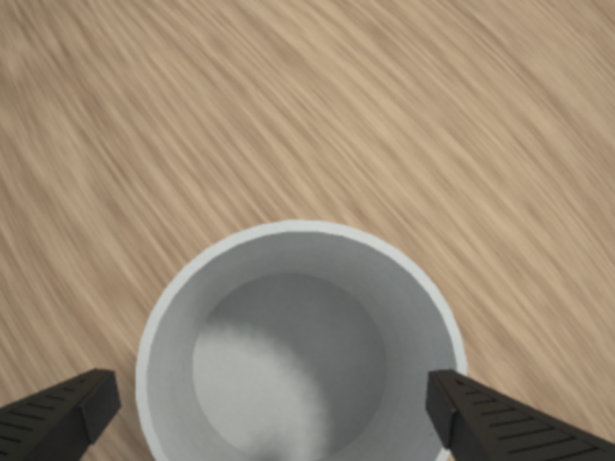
In this picture, the point at (237, 402) is left of the gripper or right?
Left

How far do the arm's fingertips sit from the mug at (296, 367)? Answer in meters.
Roughly 0.084 meters

How far forward of the tool tip is the point at (460, 13), along the tool axis? Answer in meters.
Roughly 0.170 meters

